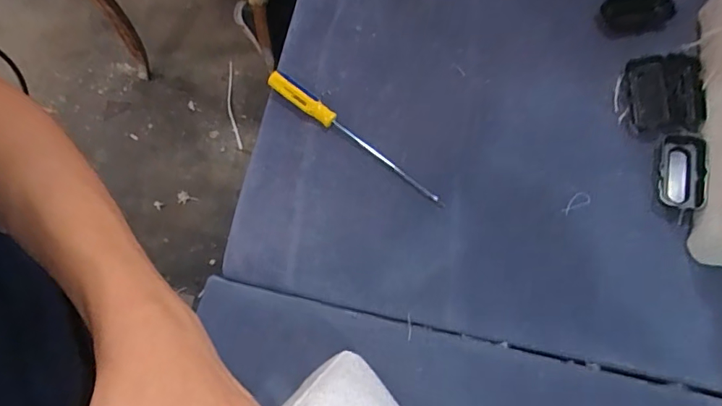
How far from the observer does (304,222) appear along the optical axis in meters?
0.692

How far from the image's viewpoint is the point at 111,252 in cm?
24.8

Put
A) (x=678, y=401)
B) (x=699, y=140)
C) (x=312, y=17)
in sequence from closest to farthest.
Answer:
(x=678, y=401) → (x=699, y=140) → (x=312, y=17)

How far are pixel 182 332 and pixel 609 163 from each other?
27.52 inches

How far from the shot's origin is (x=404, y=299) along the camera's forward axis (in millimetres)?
664

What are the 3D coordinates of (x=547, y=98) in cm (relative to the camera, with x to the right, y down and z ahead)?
(29.6, -16.8, 78.7)

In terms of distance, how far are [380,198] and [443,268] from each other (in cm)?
13.2

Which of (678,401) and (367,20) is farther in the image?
(367,20)

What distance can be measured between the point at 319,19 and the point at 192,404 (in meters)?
0.742

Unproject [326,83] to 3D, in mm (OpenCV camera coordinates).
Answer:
(-56, -191, 768)

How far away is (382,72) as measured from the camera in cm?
78.5

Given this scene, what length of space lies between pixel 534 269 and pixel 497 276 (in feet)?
0.176

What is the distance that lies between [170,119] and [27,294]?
1447mm

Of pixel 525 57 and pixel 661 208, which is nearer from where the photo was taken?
pixel 661 208

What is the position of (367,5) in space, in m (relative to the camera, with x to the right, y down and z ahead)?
(0.009, -0.327, 0.795)

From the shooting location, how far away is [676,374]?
2.196ft

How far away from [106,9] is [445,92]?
42.35 inches

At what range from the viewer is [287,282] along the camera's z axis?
2.169 feet

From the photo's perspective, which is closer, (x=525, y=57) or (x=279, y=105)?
(x=279, y=105)

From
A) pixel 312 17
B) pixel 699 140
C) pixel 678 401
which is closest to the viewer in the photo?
pixel 678 401

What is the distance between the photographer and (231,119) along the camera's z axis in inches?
64.23

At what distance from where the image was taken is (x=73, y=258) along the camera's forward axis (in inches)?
9.56

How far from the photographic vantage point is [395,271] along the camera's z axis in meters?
0.672
